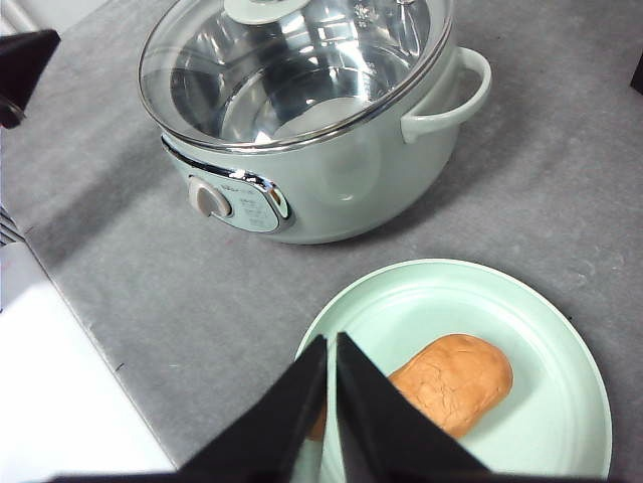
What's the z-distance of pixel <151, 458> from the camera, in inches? about 13.3 in
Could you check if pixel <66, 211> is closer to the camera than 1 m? yes
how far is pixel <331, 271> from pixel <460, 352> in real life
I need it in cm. about 14.5 cm
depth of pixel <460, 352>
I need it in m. about 0.268 m
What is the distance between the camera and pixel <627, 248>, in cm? about 33.8 cm
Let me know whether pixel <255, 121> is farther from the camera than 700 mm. no
